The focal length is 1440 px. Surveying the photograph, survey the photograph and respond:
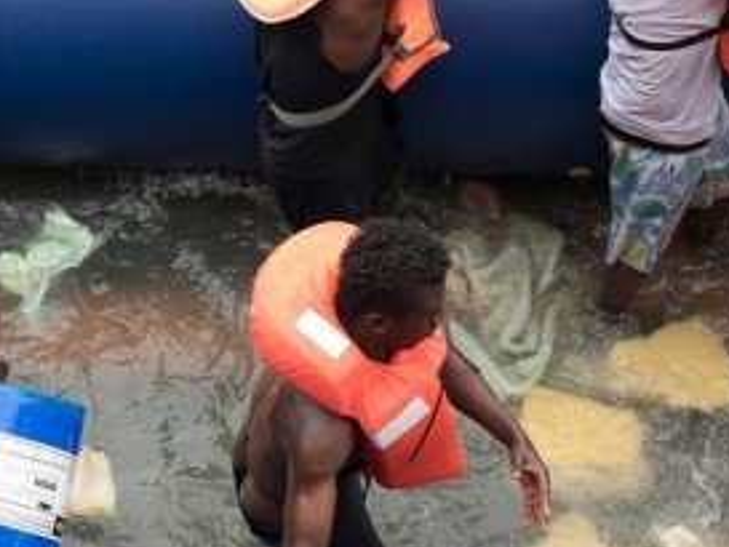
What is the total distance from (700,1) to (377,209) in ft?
3.68

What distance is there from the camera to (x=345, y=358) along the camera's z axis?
93.6 inches

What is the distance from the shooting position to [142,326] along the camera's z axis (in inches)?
148

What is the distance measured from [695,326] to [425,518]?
0.92 meters

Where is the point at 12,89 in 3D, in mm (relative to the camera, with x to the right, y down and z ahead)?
(-911, -478, 3656)

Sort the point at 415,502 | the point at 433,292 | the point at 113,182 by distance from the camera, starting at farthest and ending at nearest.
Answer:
the point at 113,182 → the point at 415,502 → the point at 433,292

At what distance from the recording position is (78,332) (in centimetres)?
373

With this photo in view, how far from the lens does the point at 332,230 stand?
8.37ft

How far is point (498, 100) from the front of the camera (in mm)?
3671

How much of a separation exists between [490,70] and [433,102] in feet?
0.55

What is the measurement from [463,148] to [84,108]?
100cm

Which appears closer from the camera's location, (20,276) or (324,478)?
(324,478)

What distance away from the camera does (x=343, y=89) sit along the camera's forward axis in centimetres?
313

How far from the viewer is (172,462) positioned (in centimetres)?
351

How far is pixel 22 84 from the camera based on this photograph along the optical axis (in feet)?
12.0

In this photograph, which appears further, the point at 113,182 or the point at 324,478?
the point at 113,182

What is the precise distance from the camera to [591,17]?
354 centimetres

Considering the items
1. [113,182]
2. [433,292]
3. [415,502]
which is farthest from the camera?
[113,182]

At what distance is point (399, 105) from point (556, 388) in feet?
2.67

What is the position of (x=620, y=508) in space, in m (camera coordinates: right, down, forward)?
(0.60, 0.55, 3.44)

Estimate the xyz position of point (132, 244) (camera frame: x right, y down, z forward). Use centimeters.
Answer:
(-64, -8, 395)

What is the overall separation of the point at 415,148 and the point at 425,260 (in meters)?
1.57

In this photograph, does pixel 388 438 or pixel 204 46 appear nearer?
pixel 388 438
